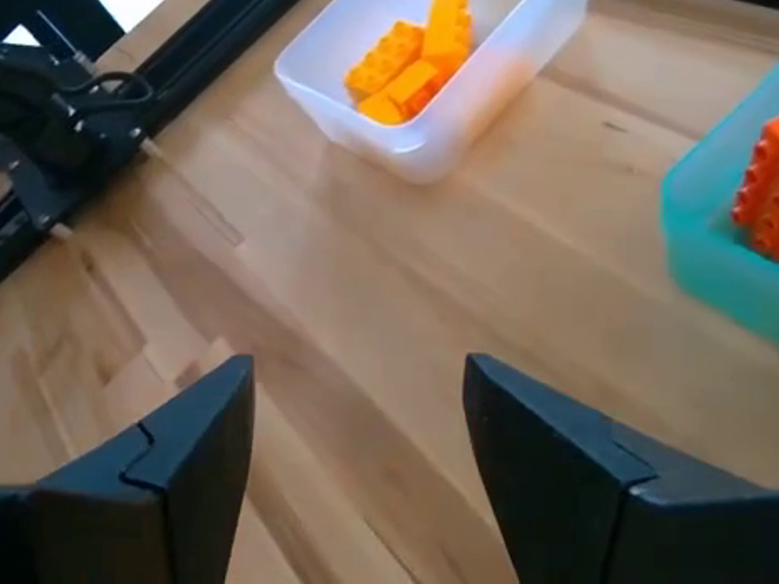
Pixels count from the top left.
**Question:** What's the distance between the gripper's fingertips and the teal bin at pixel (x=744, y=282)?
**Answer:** 189 mm.

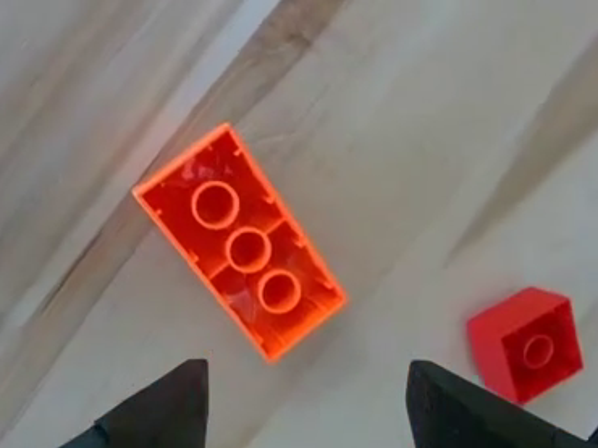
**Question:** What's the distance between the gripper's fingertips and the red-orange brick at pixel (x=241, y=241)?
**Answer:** 59 mm.

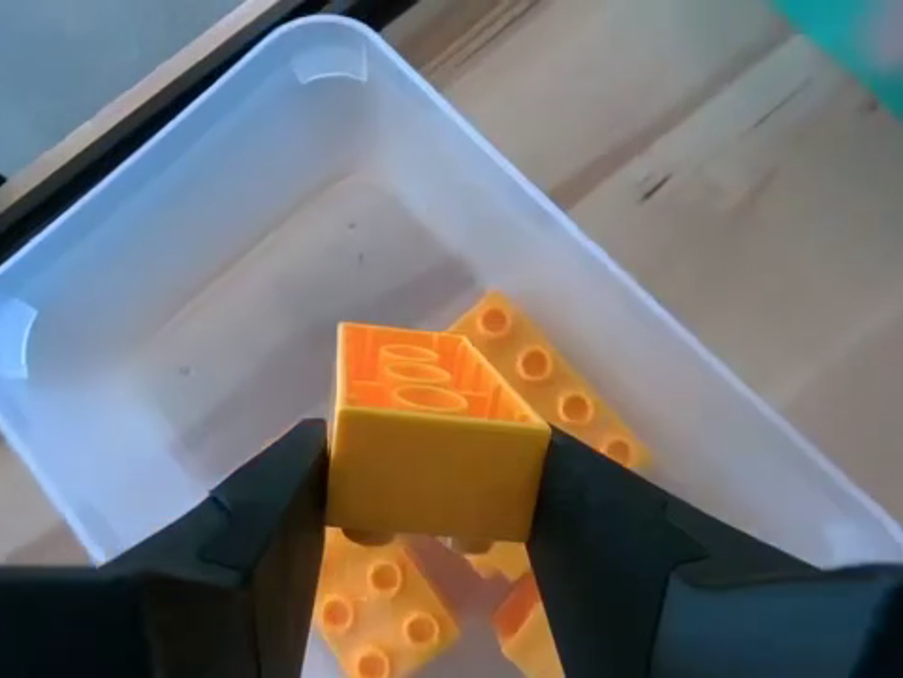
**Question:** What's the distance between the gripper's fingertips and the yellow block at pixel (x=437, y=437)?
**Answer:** 21 mm.

